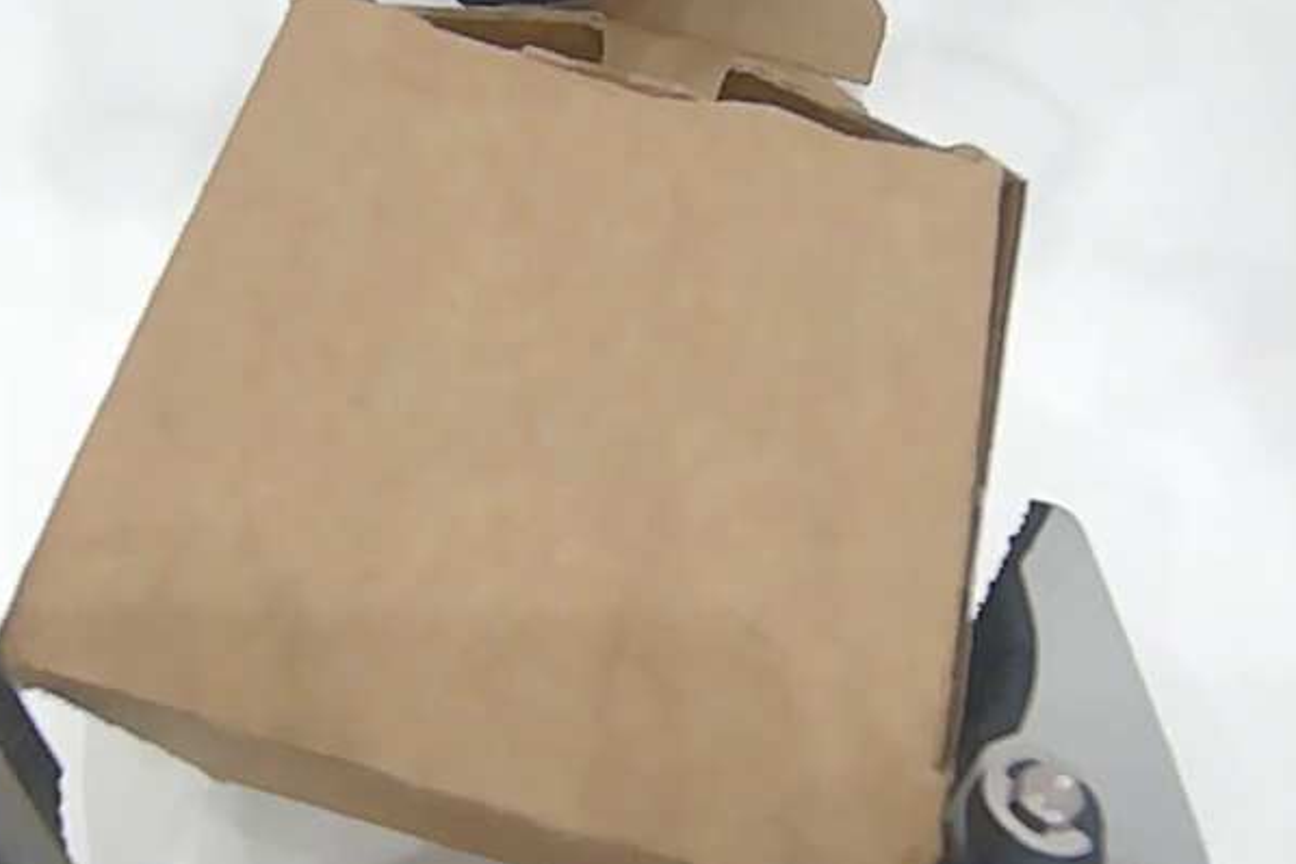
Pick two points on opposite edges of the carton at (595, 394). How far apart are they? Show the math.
Real size ≈ 8.1 cm
Edges: (168, 265), (981, 511)
Size in pixels = √((981 − 168)² + (511 − 265)²) = 849 px
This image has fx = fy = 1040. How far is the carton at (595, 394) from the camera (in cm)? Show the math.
Depth = focal length × real size ÷ size in pixels = 1040 × 8.1 ÷ 849 = 9.9 cm
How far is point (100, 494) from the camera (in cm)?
9.1
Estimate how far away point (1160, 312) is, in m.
0.20
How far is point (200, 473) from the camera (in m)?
0.09
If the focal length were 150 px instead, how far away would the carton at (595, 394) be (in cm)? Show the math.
Depth = focal length × real size ÷ size in pixels = 150 × 8.1 ÷ 849 = 1.4 cm
